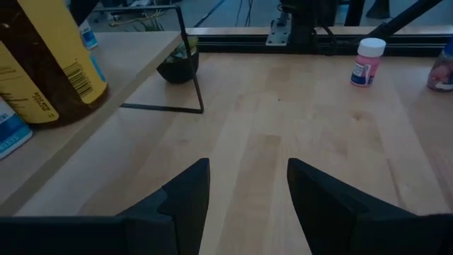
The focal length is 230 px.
If a vertical line is drawn on the image halfway between the pink-labelled bottle at (371, 47) and the small white bottle at (16, 133), is the pink-labelled bottle at (371, 47) to its left or right?
(1) right (2) left
Answer: 1
Which sideways nudge to the pink-labelled bottle at (371, 47) is the risky one with the small white bottle at (16, 133) nearby, left or right from the camera's view?
(1) left (2) right
Answer: 1
Reading the photo row by row from the top, which of the small white bottle at (16, 133) or the pink-labelled bottle at (371, 47) would you reach first?
(1) the small white bottle (2) the pink-labelled bottle
Answer: 2
If someone denied that the pink-labelled bottle at (371, 47) is nearer the camera than the small white bottle at (16, 133), would they be wrong or right?
(1) right (2) wrong
Answer: 1
